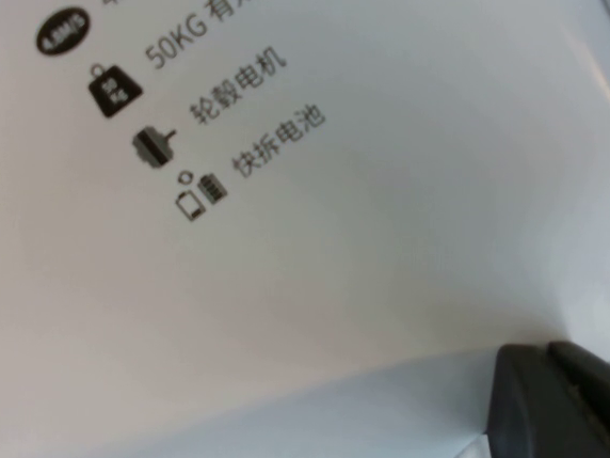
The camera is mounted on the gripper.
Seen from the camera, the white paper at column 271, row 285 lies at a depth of 14.1 cm.
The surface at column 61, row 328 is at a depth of 13.3 cm.
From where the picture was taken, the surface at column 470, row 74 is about 14.8 cm away.
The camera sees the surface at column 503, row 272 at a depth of 15.4 cm.
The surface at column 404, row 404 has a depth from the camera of 15.0 cm.
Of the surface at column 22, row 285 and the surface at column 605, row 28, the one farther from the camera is the surface at column 605, row 28.
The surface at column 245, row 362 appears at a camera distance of 14.1 cm.
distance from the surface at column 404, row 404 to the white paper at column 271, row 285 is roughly 4.2 cm
